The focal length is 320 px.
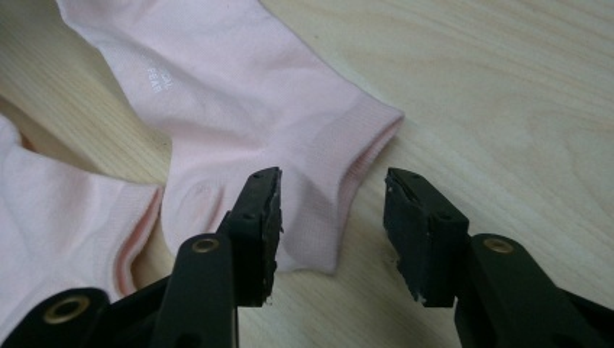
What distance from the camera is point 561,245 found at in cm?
10.4

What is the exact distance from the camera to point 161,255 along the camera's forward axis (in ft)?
0.410

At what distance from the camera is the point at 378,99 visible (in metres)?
0.126

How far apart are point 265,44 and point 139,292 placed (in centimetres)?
9.3

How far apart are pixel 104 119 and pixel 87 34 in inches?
1.50

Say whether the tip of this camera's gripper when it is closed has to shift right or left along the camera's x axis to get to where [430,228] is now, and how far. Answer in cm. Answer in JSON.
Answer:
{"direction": "right", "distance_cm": 1.9}

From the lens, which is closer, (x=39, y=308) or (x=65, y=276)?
(x=39, y=308)

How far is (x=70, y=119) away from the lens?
0.148 metres

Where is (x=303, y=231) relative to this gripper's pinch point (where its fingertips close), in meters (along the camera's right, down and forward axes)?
(-0.010, 0.012, 0.003)

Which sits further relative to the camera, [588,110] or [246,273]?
[588,110]

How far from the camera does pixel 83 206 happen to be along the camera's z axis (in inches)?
5.07

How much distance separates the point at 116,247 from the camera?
11.8 centimetres

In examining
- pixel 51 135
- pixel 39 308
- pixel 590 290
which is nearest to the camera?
pixel 39 308

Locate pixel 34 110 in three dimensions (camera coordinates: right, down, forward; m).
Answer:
(-0.133, -0.031, 0.153)

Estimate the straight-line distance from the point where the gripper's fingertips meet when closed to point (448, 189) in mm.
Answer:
43

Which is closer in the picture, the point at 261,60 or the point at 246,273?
the point at 246,273

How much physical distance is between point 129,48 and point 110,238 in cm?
7.3

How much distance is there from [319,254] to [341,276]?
0.011 meters

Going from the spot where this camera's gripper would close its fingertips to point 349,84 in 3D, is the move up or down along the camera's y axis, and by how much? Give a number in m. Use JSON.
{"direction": "up", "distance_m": 0.042}

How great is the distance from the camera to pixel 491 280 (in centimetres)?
5.8

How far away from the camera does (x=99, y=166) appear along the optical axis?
0.139 metres

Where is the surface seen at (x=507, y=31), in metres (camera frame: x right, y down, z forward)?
(0.081, -0.057, 0.125)

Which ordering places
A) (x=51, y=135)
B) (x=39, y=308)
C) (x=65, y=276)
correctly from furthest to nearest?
(x=51, y=135), (x=65, y=276), (x=39, y=308)

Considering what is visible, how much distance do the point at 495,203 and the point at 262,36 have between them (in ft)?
0.344

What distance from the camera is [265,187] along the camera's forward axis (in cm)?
8.5

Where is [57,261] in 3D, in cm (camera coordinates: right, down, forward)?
(-10.0, 3.5, 12.5)

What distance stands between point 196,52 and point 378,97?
78 millimetres
